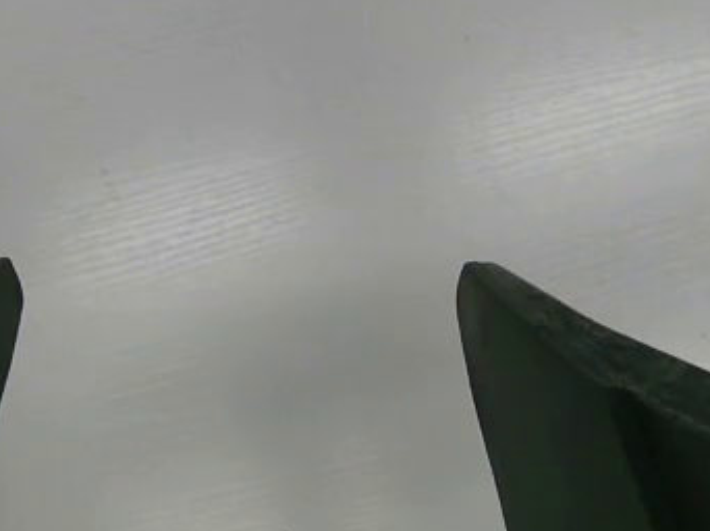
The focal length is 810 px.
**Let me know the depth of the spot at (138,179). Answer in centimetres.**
37.9 centimetres or so.

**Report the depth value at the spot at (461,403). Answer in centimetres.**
About 39.5 centimetres from the camera.

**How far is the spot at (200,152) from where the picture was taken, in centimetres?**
Roughly 38.2 centimetres from the viewpoint.

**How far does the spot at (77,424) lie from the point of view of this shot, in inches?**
Close to 14.9 inches.

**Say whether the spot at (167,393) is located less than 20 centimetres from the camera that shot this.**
no

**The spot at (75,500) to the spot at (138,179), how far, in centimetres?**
Just about 15.3 centimetres.

